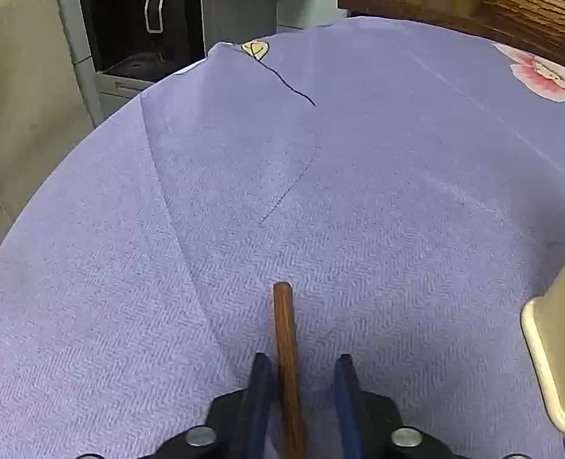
Camera-wise, the brown chopstick at (293, 424) or pixel (466, 246), which is closer?
Answer:
The nearer one is the brown chopstick at (293, 424).
Tell me how far it is between pixel (534, 289) and the brown chopstick at (293, 424).
Answer:
About 4.9 inches apart.
Along the viewing direction, how far away is pixel (515, 144)?
Answer:
8.8 inches from the camera.
So how far away from us is pixel (561, 241) in this picture?
Answer:
Somewhere near 6.5 inches.
Looking at this photo, what's the depth of pixel (534, 289)?
Answer:
Looks like 5.7 inches.
how far pixel (88, 450) from pixel (170, 56)
Answer:
Around 26.9 inches.
Depth of pixel (92, 287) from the viewer?
Answer:
About 5.9 inches.
Is it pixel (88, 450) or pixel (170, 56) that's closer to the camera?
Answer:
Should be pixel (88, 450).
